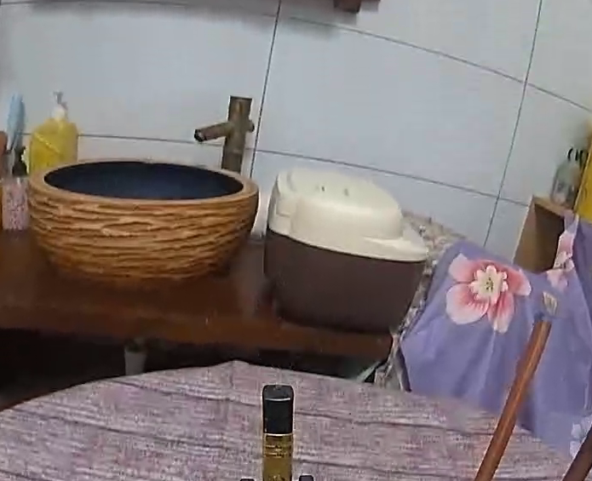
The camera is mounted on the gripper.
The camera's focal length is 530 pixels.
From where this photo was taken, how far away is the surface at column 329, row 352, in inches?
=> Roughly 28.4 in.
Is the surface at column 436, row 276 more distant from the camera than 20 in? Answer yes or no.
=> yes
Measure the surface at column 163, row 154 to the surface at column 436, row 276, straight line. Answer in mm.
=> That's roughly 615 mm.
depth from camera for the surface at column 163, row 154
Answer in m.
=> The surface at column 163, row 154 sits about 1.078 m away.
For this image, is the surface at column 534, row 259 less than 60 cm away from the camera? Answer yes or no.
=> no
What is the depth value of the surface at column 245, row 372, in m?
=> About 0.569 m from the camera.
